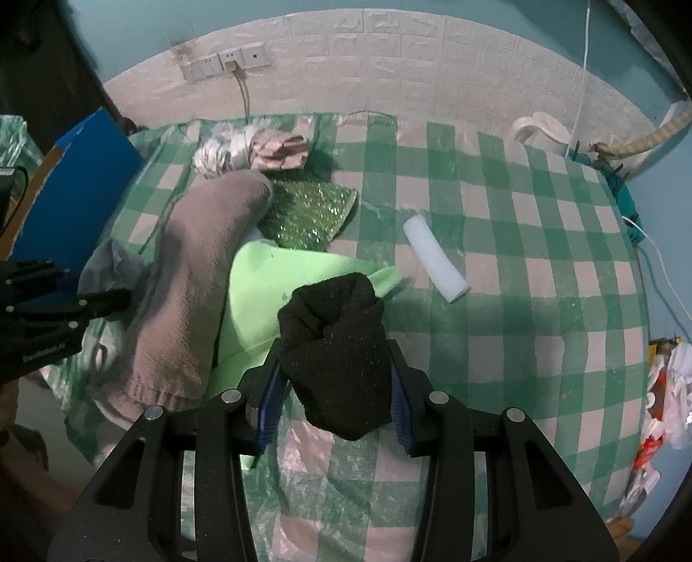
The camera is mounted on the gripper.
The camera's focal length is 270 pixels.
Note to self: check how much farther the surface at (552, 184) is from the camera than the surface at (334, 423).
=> 95 millimetres
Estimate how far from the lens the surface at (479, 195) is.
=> 209 millimetres
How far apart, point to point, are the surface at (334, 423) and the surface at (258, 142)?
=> 208 millimetres
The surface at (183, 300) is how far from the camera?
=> 127 millimetres
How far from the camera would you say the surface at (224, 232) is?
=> 150 millimetres
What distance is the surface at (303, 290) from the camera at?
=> 118 millimetres
